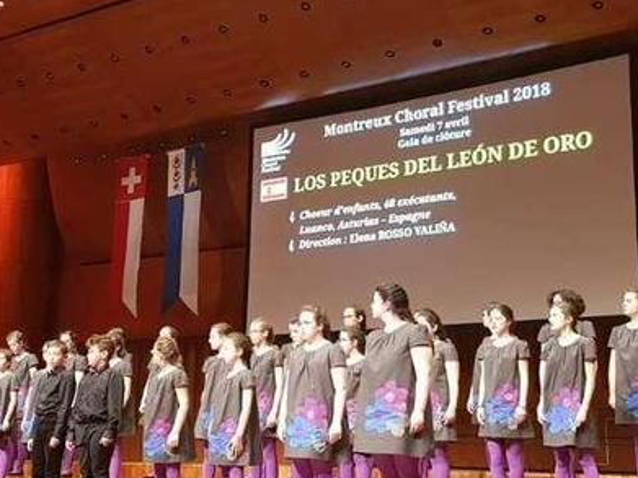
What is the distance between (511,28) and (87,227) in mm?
7092

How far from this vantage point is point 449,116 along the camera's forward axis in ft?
32.5

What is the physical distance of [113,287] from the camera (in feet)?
40.4

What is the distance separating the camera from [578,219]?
899 centimetres

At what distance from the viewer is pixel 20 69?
11.5 m

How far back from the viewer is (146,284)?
43.8ft

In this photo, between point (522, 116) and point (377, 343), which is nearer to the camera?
point (377, 343)

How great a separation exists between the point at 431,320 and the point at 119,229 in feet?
22.5

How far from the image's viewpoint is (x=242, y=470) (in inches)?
236

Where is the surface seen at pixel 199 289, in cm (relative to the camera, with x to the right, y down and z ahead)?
(-153, 64, 1269)

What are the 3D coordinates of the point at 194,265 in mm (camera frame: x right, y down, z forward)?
(-1500, 314, 11979)

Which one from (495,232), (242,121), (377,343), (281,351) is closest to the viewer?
(377,343)

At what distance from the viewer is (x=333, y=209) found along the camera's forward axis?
10.4 m

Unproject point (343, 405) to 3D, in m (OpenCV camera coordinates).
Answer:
(0.13, 0.88, 5.33)

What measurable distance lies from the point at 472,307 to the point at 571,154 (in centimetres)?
167

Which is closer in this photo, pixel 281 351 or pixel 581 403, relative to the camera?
pixel 581 403

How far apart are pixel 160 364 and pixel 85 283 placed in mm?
8027

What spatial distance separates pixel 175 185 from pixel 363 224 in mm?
3076

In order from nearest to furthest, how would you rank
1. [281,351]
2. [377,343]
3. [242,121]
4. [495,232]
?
1. [377,343]
2. [281,351]
3. [495,232]
4. [242,121]

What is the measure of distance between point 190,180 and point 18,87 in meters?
2.33

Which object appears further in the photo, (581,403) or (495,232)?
(495,232)

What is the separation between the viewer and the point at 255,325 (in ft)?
21.2

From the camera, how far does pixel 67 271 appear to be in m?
14.6
